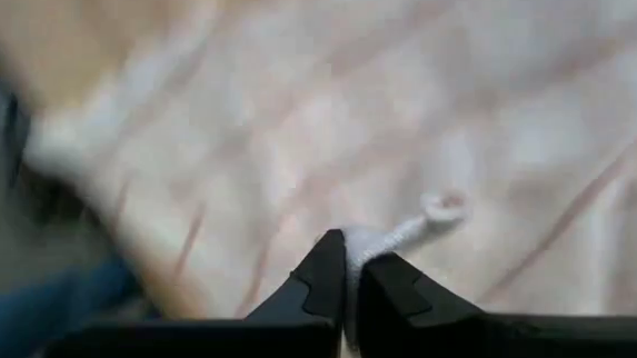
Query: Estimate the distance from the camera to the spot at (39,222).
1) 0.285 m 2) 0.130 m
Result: 1
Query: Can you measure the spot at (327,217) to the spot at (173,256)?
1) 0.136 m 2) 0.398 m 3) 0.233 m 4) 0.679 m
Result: 1
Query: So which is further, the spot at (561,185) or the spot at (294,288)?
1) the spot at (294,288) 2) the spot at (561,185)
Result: 2
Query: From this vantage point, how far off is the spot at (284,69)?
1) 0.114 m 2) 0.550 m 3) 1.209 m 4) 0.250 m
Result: 4
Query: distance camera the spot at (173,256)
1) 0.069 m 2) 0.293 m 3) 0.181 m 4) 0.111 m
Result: 2
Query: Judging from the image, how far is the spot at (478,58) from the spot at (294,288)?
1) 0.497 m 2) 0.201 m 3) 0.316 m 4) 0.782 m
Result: 2
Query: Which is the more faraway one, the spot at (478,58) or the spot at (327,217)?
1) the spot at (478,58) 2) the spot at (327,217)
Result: 2
